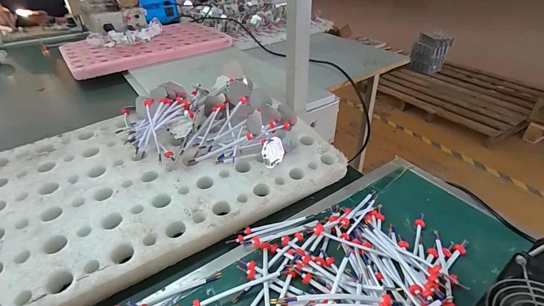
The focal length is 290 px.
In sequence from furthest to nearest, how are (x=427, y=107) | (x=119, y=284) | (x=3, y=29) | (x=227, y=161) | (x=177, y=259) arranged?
1. (x=427, y=107)
2. (x=3, y=29)
3. (x=227, y=161)
4. (x=177, y=259)
5. (x=119, y=284)

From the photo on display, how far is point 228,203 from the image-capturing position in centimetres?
44.7

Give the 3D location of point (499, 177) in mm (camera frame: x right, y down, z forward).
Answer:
(1269, 139, 1643)

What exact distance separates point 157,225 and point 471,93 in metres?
2.67

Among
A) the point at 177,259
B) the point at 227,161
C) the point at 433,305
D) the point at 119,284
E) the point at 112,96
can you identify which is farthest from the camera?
the point at 112,96

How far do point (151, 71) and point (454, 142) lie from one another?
1943 millimetres

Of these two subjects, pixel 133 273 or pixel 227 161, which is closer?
pixel 133 273

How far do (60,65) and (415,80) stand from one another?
258.3 centimetres

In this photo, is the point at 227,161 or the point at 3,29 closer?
the point at 227,161

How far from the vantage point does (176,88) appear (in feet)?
1.77

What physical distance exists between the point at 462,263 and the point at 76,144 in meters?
0.66

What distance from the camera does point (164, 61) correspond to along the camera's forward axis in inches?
39.49

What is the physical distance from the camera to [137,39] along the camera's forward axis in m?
1.10

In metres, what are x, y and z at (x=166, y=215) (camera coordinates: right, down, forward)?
(-0.153, 0.090, 0.424)

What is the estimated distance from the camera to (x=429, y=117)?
7.104 feet

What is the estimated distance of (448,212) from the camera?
1.535 feet

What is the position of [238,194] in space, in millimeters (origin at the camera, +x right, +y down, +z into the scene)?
(-53, 65, 459)

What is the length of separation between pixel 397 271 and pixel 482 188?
158.7cm

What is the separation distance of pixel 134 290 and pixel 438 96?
2554 millimetres

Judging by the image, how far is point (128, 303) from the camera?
346mm

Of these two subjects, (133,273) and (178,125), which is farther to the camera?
(178,125)

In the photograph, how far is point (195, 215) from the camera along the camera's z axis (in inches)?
16.89

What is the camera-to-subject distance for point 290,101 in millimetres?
642
